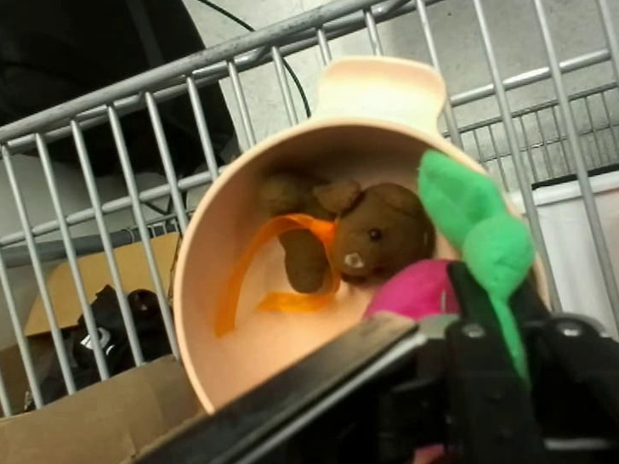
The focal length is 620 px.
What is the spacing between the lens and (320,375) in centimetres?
10.9

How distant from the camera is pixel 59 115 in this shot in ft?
0.941

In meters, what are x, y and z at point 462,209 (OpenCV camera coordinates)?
(0.042, -0.006, 0.166)

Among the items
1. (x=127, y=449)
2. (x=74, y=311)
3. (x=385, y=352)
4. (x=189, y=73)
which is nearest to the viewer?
(x=385, y=352)

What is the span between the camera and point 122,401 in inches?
9.04

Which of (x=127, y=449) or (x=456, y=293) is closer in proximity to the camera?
(x=456, y=293)

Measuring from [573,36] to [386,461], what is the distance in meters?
0.873

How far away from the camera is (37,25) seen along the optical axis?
0.730 meters

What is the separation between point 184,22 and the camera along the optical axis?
3.336ft

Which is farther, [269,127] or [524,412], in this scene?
[269,127]

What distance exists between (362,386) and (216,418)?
0.025 m

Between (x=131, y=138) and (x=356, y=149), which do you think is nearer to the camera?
(x=356, y=149)

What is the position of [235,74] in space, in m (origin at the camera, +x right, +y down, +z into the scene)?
(-0.030, -0.065, 0.265)

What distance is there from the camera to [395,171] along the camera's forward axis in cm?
20.3

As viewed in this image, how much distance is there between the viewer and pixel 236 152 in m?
1.044

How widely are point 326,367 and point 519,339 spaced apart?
0.158 feet

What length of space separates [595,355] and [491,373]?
2.4 centimetres

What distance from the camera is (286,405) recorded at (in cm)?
10.1

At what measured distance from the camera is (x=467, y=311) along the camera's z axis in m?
0.137

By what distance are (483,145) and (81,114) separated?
60.1cm

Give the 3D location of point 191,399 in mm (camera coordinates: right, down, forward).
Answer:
(-46, 67, 256)

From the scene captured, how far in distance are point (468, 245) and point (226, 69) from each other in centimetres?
15.3

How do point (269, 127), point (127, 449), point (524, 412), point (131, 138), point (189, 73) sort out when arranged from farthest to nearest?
point (269, 127) → point (131, 138) → point (189, 73) → point (127, 449) → point (524, 412)
